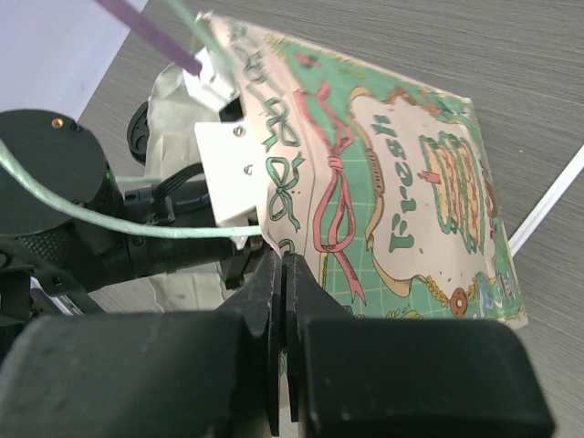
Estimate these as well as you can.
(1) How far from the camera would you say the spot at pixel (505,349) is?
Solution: 3.3 centimeters.
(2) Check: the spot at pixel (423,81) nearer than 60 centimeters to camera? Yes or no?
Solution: Yes.
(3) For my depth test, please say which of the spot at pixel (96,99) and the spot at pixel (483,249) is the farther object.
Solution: The spot at pixel (96,99).
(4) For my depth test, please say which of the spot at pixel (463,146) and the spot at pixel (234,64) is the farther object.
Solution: The spot at pixel (463,146).
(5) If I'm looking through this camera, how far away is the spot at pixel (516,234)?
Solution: 35.4 centimeters.
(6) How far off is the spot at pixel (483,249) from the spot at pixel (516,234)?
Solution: 13.2 centimeters.
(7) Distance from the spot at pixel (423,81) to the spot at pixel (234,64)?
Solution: 33.3 centimeters.
